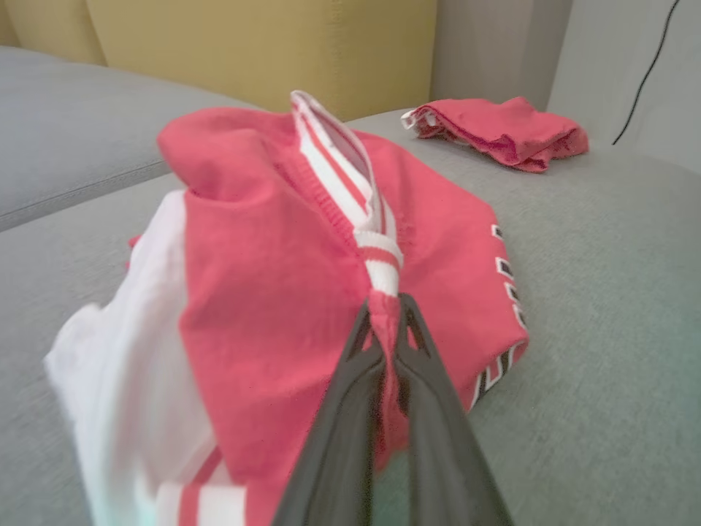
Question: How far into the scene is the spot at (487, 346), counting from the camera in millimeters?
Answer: 135 mm

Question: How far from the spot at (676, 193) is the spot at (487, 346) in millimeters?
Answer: 343 mm

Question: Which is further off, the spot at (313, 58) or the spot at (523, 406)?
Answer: the spot at (313, 58)

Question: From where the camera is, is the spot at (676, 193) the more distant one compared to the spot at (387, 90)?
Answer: nope

